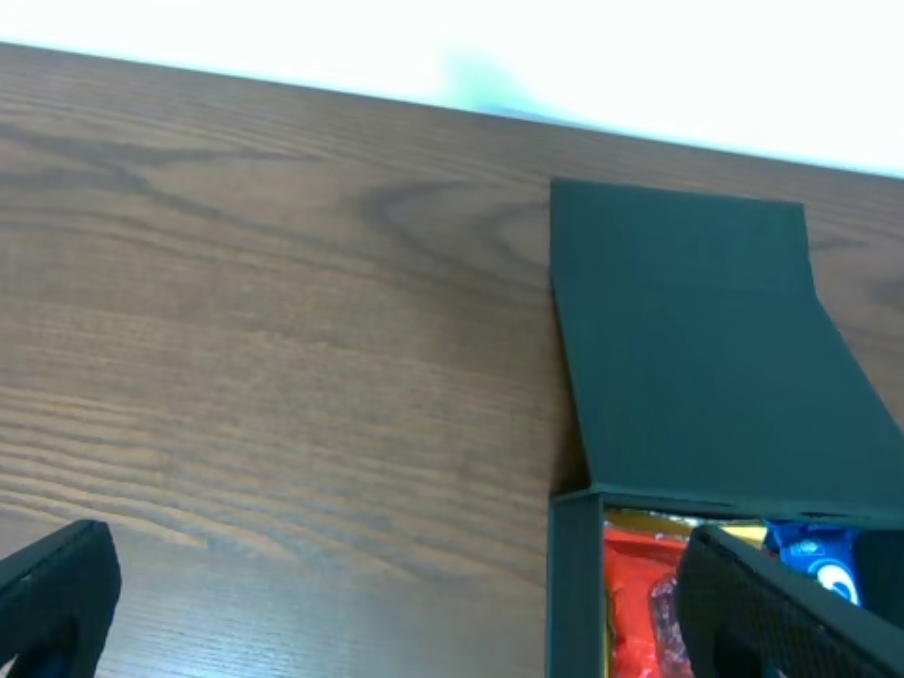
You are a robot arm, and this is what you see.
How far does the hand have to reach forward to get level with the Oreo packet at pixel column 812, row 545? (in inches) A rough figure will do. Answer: 8
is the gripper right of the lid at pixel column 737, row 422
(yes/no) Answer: no
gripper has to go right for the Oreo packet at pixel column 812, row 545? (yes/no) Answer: yes
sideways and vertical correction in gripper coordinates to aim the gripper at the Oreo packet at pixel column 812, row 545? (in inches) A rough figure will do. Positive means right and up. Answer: [10, -8]
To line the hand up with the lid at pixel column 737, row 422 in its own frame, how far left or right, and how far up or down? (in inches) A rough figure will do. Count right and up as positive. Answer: [8, -5]
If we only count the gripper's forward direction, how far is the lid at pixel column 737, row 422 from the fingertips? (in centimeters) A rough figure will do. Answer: 23
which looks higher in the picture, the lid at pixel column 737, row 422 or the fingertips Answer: the lid at pixel column 737, row 422
